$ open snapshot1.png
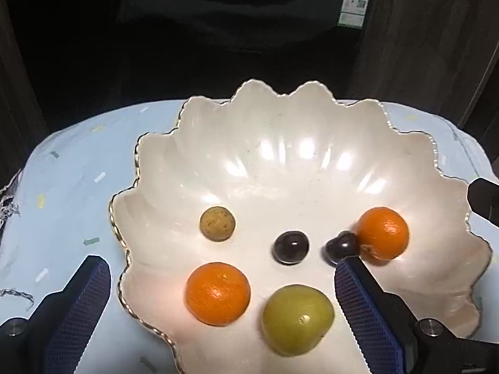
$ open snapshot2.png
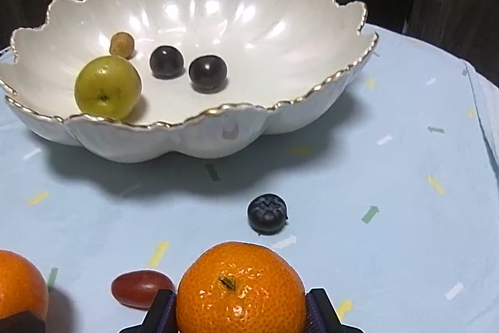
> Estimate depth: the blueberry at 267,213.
17.9cm
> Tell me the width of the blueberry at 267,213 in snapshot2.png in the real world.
2.1cm
